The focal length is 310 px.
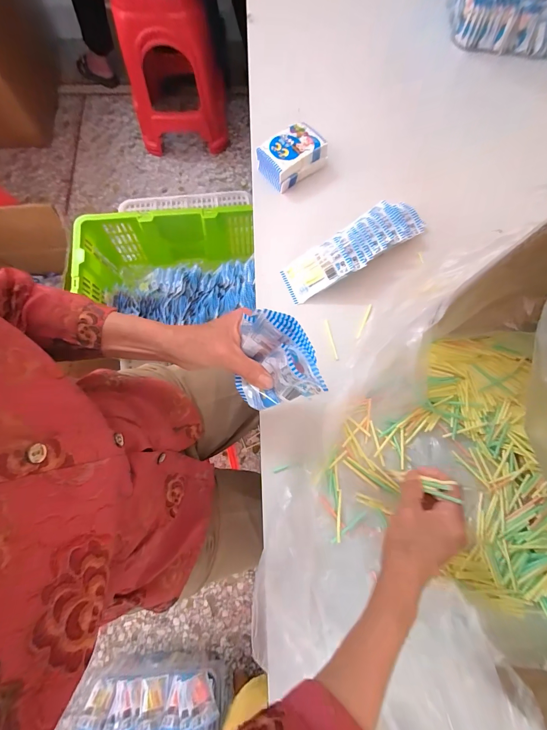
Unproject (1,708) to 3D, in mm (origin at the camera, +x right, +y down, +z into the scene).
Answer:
(-133, 167, 150)

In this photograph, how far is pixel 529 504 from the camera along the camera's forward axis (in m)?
0.407

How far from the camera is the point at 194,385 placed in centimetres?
55.3

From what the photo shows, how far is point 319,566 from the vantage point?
0.383 meters

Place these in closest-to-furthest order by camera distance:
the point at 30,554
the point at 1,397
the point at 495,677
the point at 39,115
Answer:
the point at 30,554 → the point at 1,397 → the point at 495,677 → the point at 39,115

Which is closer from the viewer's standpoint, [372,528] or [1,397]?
[1,397]

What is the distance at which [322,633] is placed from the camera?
14.51 inches

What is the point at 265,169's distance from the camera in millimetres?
542

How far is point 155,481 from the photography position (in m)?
0.375

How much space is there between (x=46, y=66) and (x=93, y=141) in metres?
0.268

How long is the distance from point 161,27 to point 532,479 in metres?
1.498

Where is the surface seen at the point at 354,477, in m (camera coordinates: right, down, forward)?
(0.112, 0.154, 0.423)

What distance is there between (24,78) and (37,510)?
5.340ft

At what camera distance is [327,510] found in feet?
1.338

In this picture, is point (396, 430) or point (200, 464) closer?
point (396, 430)

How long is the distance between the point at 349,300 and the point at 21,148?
1.695m

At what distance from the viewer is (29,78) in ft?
3.660

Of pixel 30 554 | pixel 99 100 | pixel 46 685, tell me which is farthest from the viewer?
pixel 99 100

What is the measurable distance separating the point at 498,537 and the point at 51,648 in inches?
19.14

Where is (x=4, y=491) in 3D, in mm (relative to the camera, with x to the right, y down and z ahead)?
(-177, 84, 202)

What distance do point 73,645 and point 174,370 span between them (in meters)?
0.395

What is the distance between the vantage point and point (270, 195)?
56.2cm
